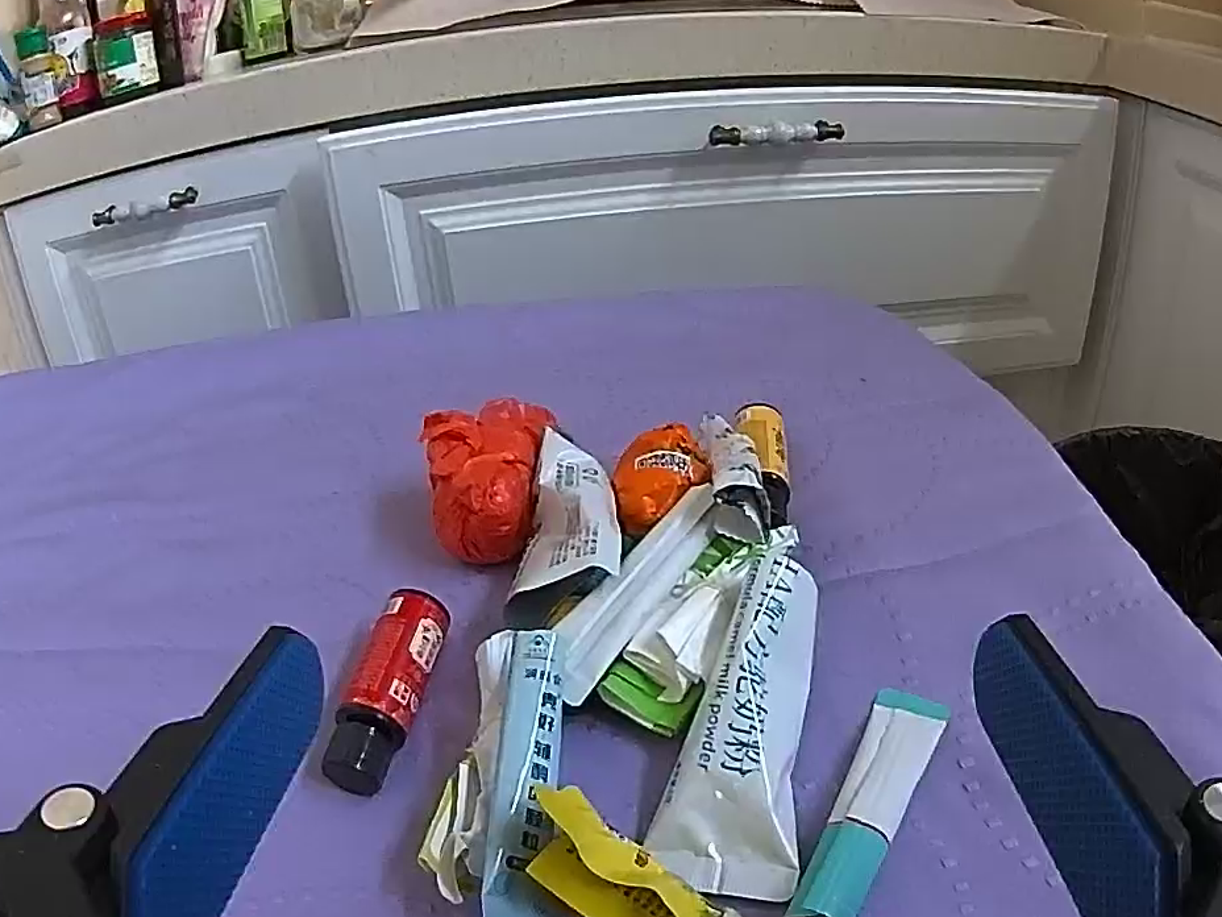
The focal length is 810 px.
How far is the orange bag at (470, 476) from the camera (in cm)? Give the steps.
Real size ≈ 4.0 cm
Edges: (428, 467), (533, 490)
Size in the image = √((533 - 428)² + (490 - 467)²) = 107 px
Distance = focal length · real size / size in the image = 810 · 4.0 / 107 = 30.3 cm
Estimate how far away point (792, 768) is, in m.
0.212
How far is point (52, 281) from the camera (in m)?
0.654
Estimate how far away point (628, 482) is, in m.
0.293
